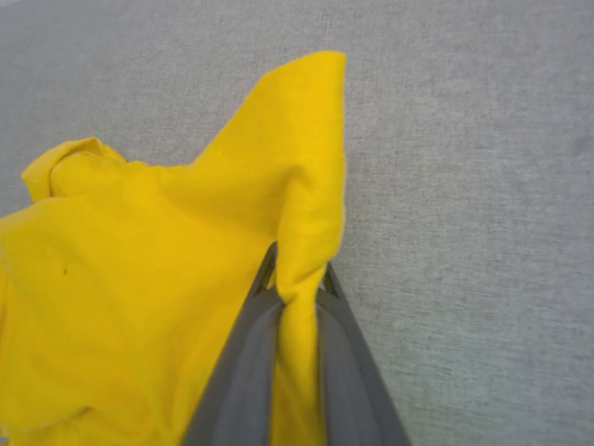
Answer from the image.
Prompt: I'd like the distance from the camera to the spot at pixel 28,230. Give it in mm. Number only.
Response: 142

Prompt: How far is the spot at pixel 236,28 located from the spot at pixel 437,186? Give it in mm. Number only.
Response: 169

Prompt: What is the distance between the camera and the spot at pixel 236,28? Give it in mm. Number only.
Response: 206

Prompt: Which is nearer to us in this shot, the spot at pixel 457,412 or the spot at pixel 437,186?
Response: spot at pixel 457,412

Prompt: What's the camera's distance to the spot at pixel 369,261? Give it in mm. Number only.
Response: 137

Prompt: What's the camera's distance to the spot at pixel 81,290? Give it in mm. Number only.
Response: 135

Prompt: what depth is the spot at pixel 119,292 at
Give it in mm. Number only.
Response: 130

